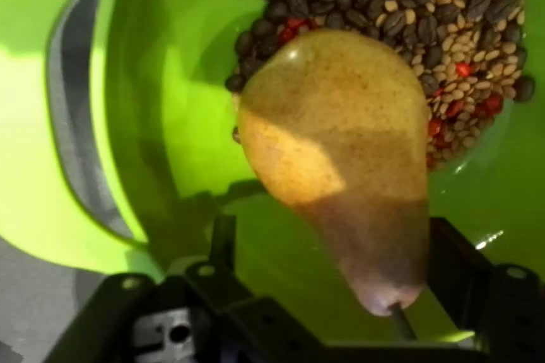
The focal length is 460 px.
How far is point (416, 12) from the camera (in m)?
0.186
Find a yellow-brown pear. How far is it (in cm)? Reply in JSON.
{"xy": [333, 113], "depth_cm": 13.8}
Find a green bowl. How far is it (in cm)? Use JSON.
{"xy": [543, 194], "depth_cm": 18.8}
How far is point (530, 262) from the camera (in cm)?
18.1
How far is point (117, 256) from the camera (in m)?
0.131
